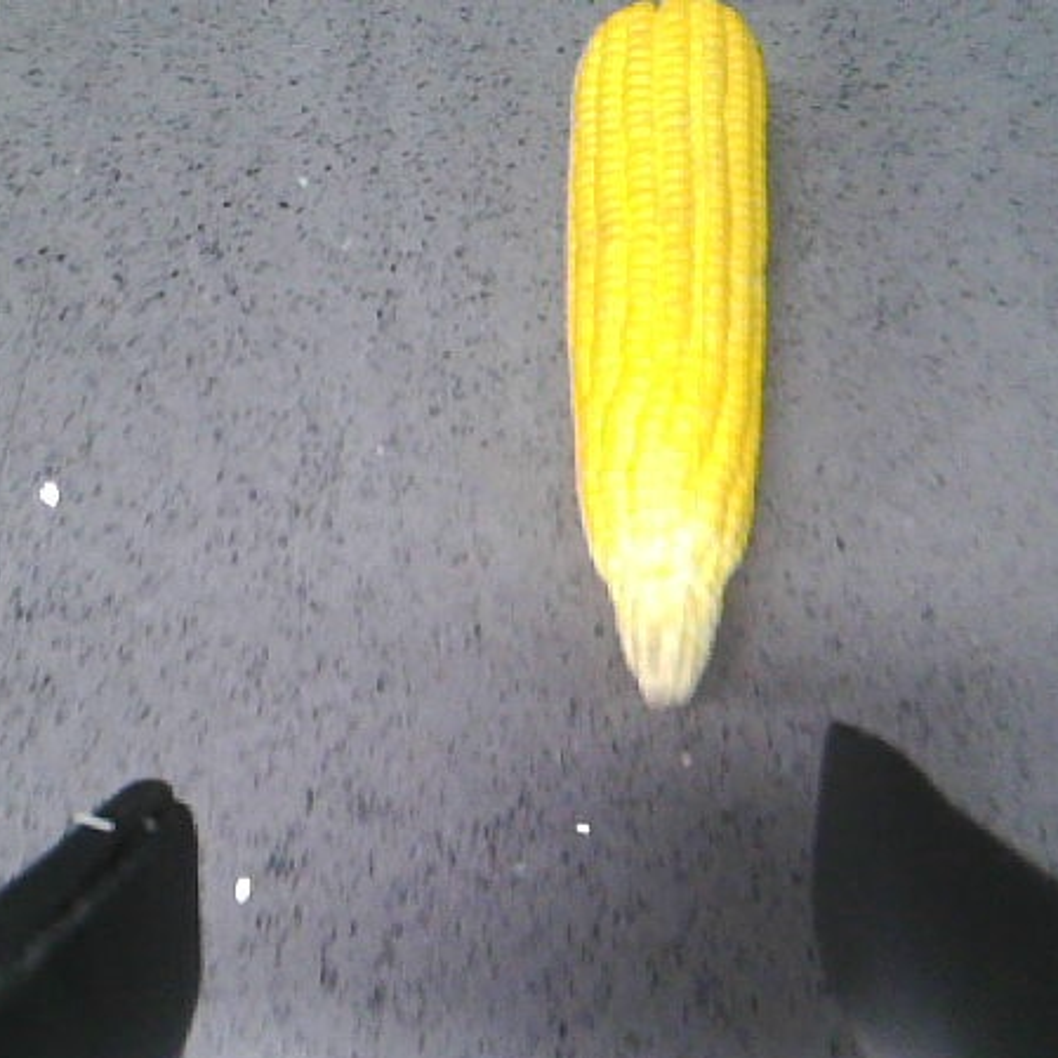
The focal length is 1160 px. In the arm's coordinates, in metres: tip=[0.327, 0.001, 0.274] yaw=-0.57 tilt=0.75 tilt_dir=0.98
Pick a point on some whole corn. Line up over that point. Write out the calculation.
Whole corn: at (668, 309)
Where the gripper would land: (503, 949)
Error right in the image ≈ 0.040 m
Error up in the image ≈ 0.137 m
Image right, in the arm's axes = (cos(yaw), sin(yaw)) = (cos(-0.57), sin(-0.57)) = (0.842, -0.540)
Image up, in the arm's axes = (-sin(yaw), cos(yaw)) = (0.540, 0.842)
Move = error right · image right + error up · image up = 0.040 · (0.842, -0.540) + 0.137 · (0.540, 0.842) = (0.108, 0.094) m
Target = tip + move = (0.327, 0.001) + (0.108, 0.094) = (0.435, 0.095) m
Length of the move = √(0.108² + 0.094²) = 0.143 m
Already lined up (within 0.02 m)? 0.143 ≥ 0.02, so no
